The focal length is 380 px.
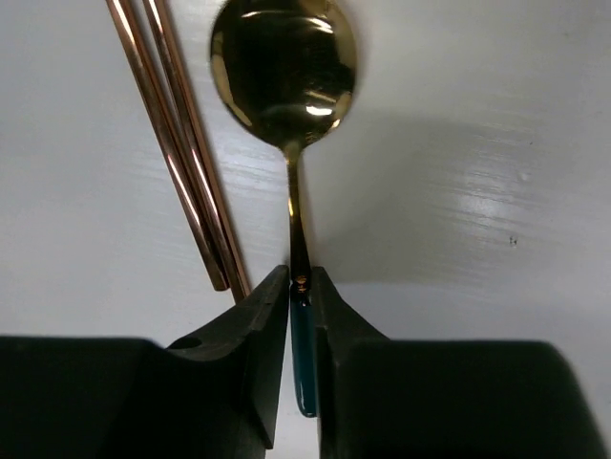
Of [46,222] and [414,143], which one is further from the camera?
[46,222]

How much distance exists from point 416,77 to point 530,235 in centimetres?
6.7

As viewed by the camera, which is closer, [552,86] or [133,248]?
[552,86]

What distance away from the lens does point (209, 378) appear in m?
0.047

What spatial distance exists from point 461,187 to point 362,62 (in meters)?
0.051

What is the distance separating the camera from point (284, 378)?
0.189m

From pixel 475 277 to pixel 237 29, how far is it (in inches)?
4.55

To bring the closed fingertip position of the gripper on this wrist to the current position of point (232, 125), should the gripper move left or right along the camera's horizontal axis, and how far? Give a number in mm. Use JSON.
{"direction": "left", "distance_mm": 21}

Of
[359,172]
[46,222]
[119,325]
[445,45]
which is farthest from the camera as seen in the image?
[119,325]

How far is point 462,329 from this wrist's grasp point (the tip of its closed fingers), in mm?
71

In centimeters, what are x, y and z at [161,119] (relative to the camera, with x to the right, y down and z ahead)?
(-5.0, -3.5, 12.1)

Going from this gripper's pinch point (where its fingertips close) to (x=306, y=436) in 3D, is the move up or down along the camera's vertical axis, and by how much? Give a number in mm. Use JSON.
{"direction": "down", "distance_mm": 103}

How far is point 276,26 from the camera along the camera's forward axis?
99 millimetres

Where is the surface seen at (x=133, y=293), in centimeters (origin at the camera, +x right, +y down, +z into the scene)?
(-8.4, 3.1, 17.2)

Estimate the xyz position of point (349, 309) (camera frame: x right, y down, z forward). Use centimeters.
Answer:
(0.9, 2.2, 9.9)

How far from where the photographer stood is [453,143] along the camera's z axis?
114 mm

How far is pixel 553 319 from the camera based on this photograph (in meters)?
0.144

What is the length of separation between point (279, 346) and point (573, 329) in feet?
0.382

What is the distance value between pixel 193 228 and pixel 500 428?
128 mm

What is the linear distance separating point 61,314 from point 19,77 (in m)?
0.118

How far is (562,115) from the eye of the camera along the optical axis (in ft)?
0.345

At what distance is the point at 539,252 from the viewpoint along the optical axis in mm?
130

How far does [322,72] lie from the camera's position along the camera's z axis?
4.08 inches

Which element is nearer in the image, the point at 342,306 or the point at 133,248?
the point at 342,306

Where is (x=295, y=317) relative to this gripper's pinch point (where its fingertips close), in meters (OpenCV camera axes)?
(-0.002, 0.019, 0.006)

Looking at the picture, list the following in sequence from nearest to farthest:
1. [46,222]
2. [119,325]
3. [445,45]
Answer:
[445,45] < [46,222] < [119,325]

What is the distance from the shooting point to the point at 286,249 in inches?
5.72
